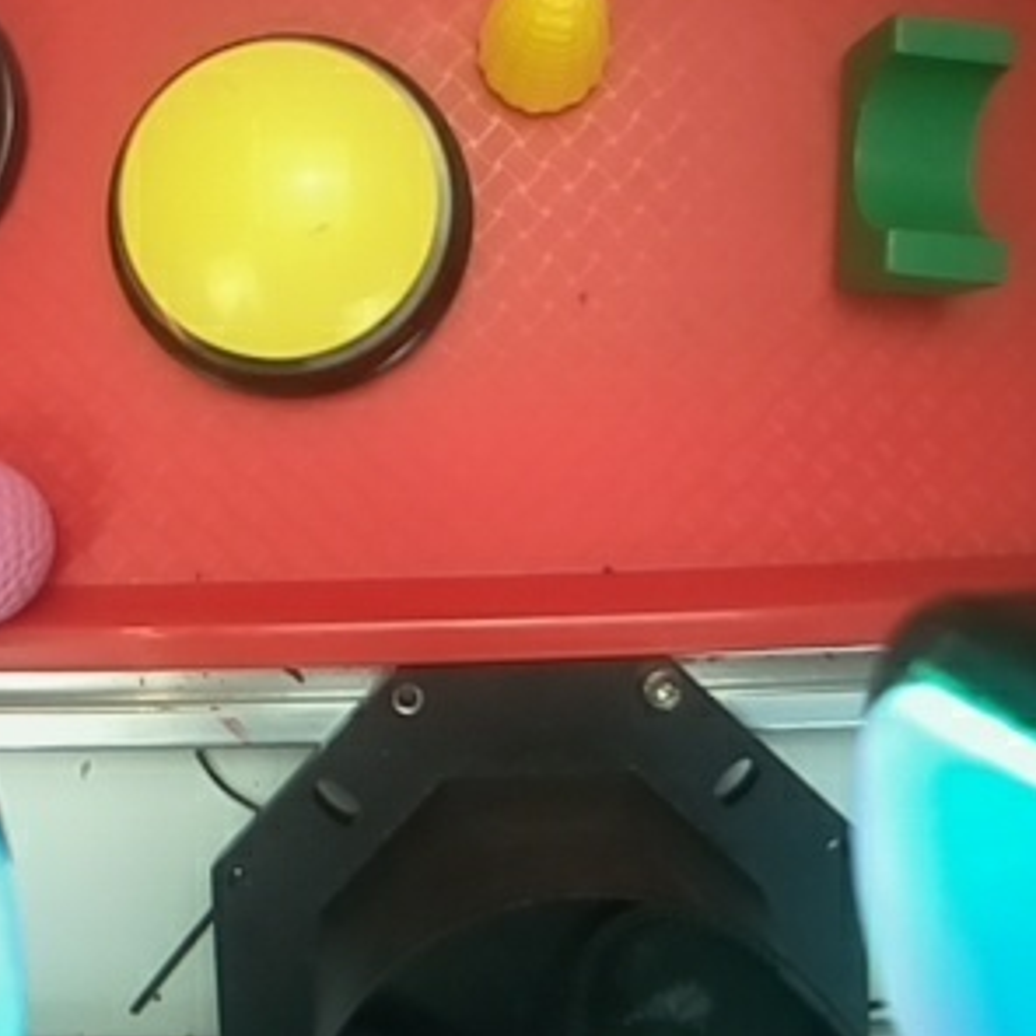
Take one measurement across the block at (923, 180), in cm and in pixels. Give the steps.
Physical size ≈ 6.4 cm
Endpoints: (918, 297), (931, 20)
Size in the image = √((931 - 918)² + (297 - 20)²) = 277 px
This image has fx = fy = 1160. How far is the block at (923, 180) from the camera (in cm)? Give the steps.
Depth = focal length × physical size / size in the image = 1160 × 6.4 / 277 = 26.8 cm
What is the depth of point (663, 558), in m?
0.293
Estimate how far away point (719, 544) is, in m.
0.293
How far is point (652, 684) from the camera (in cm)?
27.9
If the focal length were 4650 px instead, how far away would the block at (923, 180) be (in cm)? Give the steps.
Depth = focal length × physical size / size in the image = 4650 × 6.4 / 277 = 107.4 cm
